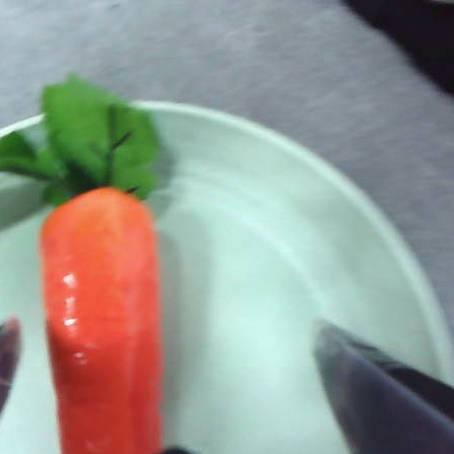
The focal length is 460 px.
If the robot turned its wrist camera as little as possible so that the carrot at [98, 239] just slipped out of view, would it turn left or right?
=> right
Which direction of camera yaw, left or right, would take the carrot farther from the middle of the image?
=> right
